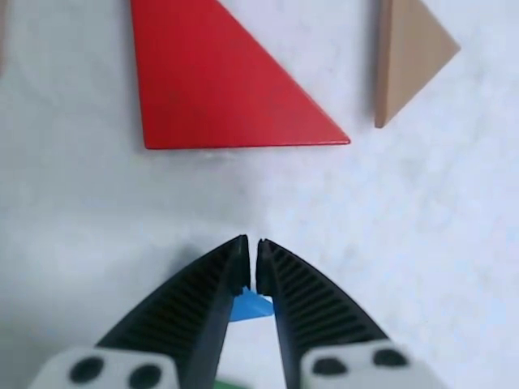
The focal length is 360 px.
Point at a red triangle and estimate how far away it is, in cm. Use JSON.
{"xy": [213, 91], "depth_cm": 11.2}
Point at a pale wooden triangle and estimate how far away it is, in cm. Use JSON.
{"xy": [417, 46], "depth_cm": 11.2}
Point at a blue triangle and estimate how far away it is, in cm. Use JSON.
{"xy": [249, 305], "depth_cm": 13.3}
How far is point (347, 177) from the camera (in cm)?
12.9
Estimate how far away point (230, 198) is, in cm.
12.9
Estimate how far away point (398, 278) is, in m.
0.140
